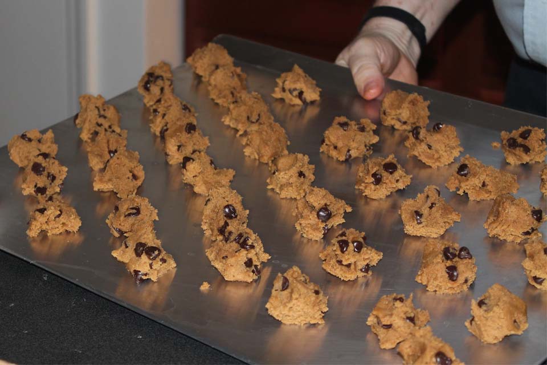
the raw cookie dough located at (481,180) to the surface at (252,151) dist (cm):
15.5
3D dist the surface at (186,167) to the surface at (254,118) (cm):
8.2
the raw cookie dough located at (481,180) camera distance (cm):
75.8
